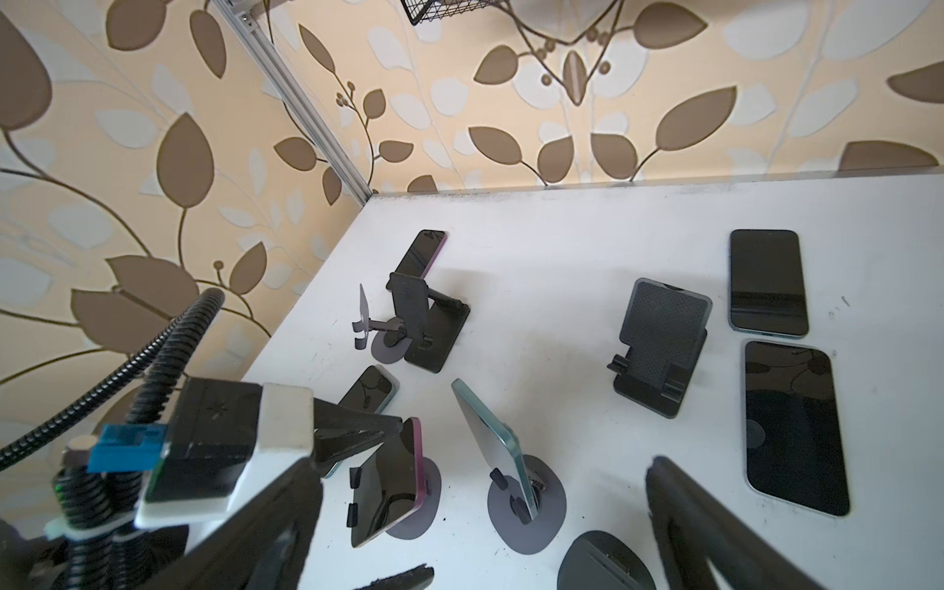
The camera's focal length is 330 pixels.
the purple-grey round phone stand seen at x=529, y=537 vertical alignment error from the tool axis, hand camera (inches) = 11 down
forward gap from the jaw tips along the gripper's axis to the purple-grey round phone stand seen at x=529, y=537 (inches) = 5
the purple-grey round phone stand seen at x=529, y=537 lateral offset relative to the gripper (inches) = 2 to the right
